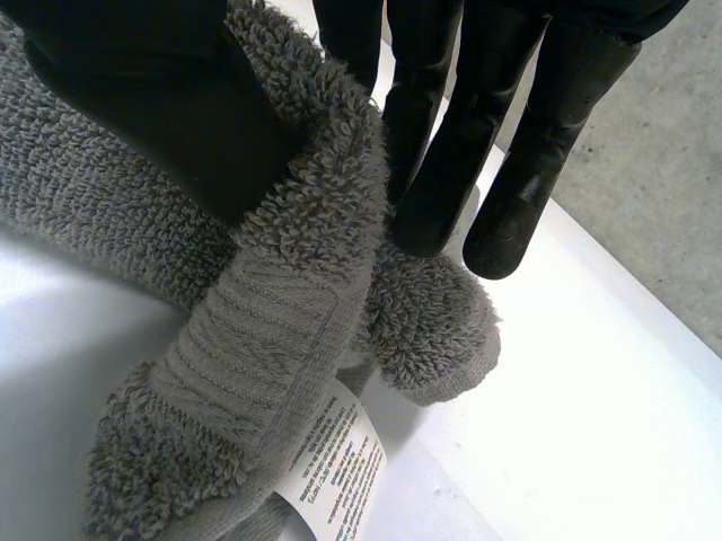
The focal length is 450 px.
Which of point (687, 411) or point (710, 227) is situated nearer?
point (687, 411)

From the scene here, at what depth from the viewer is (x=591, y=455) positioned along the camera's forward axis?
226 millimetres

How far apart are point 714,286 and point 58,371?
2.230ft

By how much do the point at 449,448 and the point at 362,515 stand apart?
56 mm

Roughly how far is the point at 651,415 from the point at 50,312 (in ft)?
1.15

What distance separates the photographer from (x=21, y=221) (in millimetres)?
133

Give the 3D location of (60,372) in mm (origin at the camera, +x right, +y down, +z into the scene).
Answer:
(-80, 28, 118)

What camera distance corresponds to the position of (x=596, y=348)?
32.8 centimetres

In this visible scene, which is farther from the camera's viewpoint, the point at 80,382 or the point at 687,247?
the point at 687,247

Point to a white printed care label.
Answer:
(333, 467)

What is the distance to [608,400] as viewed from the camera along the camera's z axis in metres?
0.28

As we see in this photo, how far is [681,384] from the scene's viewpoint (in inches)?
15.33

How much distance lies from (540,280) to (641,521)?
0.19 meters

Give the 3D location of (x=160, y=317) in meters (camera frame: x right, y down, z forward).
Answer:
(-0.064, 0.016, 0.144)

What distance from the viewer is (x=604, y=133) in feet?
1.88

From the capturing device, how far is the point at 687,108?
523 millimetres

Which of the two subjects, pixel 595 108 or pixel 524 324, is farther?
pixel 595 108

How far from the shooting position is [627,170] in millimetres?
570
